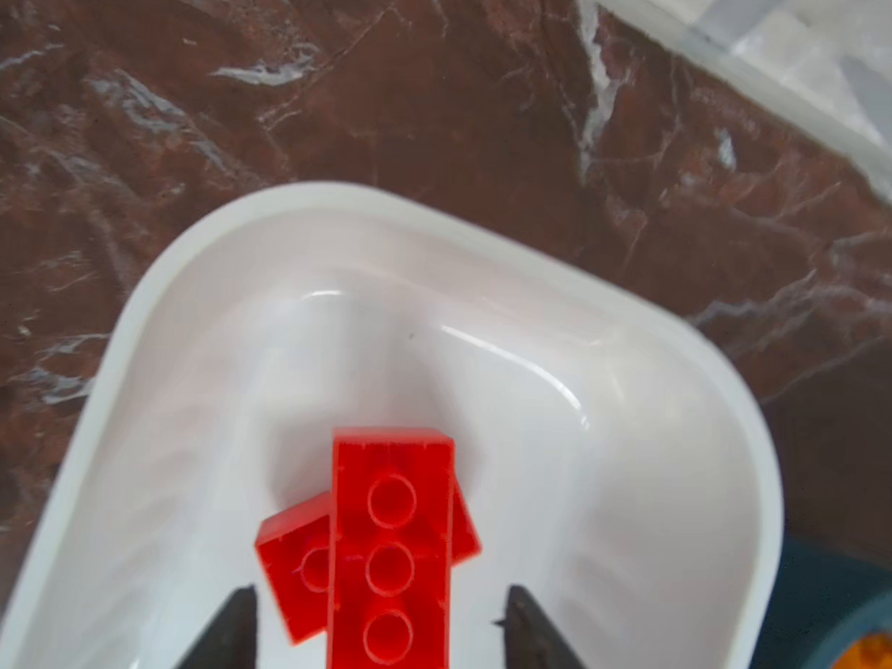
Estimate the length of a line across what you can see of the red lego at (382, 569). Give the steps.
Actual size ≈ 2.8 cm
Edges: (331, 568), (449, 572)
Apparent size = sqrt((449 - 331)^2 + (572 - 568)^2) = 118 px
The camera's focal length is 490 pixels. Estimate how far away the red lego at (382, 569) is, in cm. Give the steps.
Distance = focal length * actual size / apparent size = 490 * 2.8 / 118 = 11.6 cm
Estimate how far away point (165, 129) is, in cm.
17.4
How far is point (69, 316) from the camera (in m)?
0.171
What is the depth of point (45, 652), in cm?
11.8
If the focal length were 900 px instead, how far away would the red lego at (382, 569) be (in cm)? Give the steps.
Distance = focal length * actual size / apparent size = 900 * 2.8 / 118 = 21.4 cm
